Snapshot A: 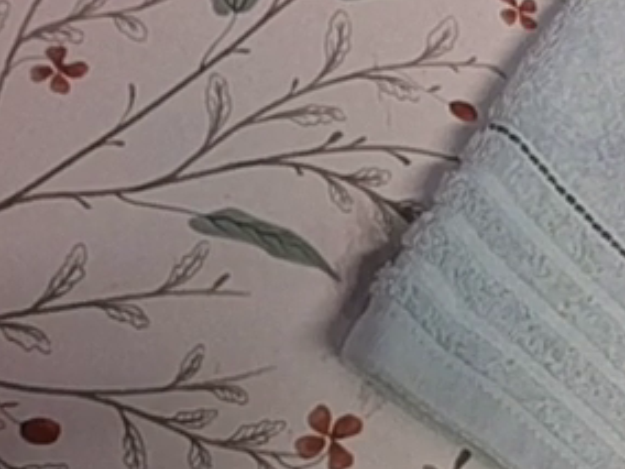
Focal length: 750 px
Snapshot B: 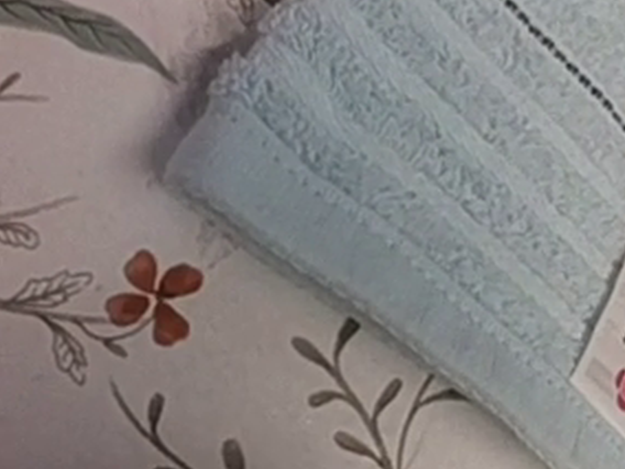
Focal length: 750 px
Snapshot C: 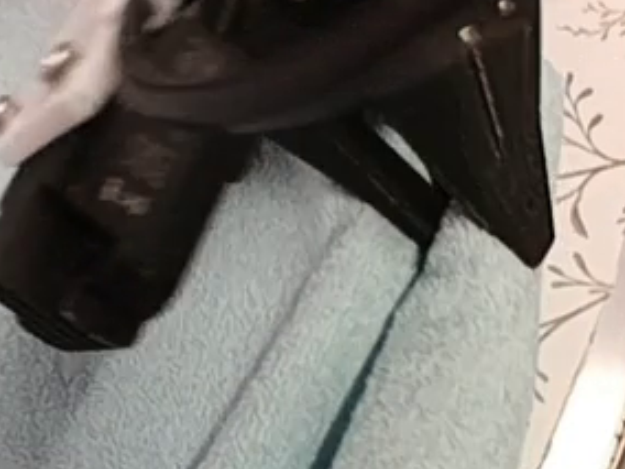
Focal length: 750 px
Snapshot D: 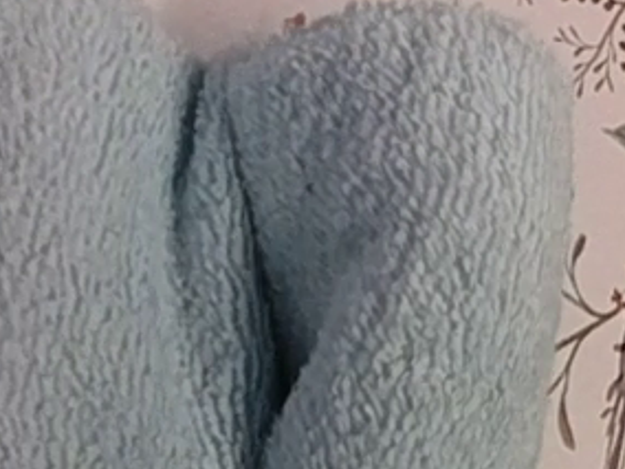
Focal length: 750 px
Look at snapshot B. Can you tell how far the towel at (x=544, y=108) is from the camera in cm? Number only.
14.7

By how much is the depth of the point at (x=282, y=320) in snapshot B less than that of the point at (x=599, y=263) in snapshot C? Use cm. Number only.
8.2

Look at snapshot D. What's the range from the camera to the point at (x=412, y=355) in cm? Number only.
8.1

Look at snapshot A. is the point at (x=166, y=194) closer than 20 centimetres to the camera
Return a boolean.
True

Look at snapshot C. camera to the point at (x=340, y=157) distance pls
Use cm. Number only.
17.1

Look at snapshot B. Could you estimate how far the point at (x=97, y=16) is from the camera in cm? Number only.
11.8

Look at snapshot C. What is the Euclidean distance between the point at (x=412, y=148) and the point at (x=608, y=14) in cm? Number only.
14.1

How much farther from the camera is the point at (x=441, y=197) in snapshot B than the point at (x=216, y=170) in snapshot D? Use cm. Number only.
3.4

